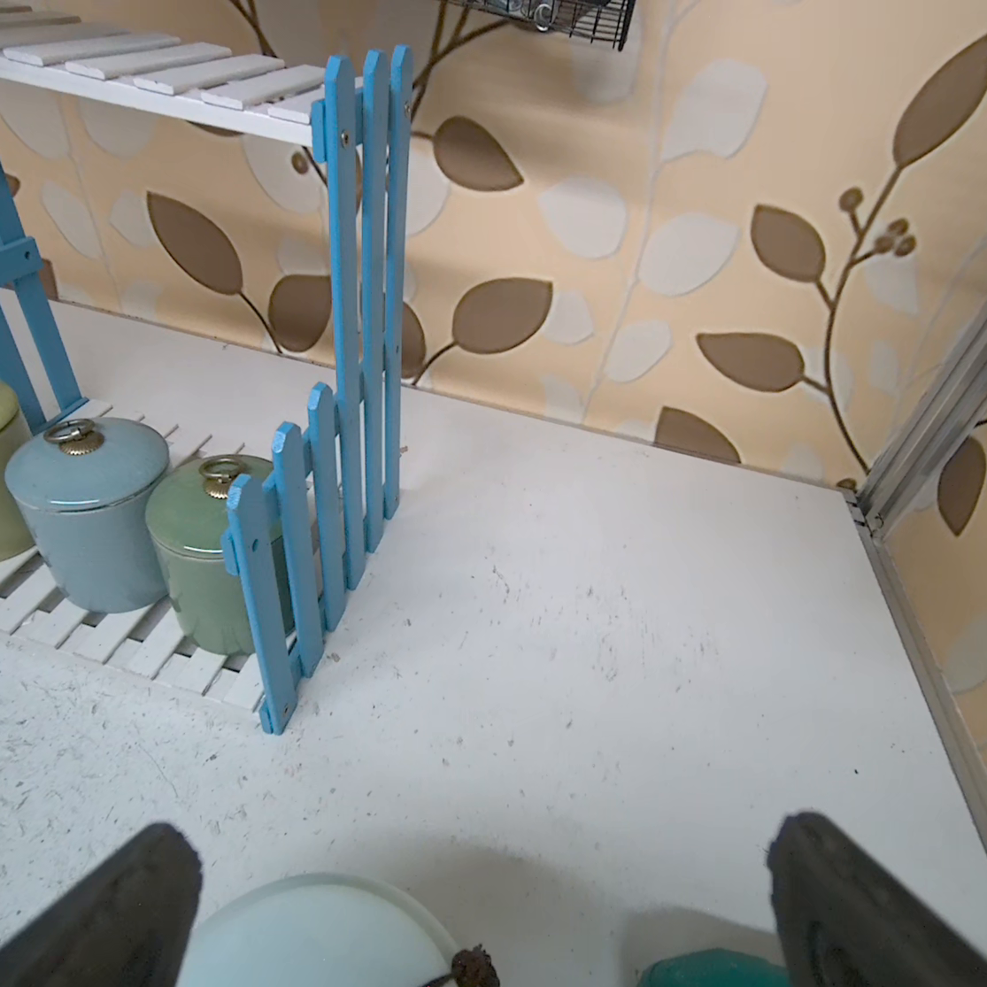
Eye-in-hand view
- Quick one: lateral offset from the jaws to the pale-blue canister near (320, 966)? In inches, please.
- The lateral move that lines the hand up with the pale-blue canister near (320, 966) is 2 in to the left.
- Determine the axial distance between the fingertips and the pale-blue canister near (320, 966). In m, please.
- The approach-axis offset between the TCP and the pale-blue canister near (320, 966) is 0.04 m.
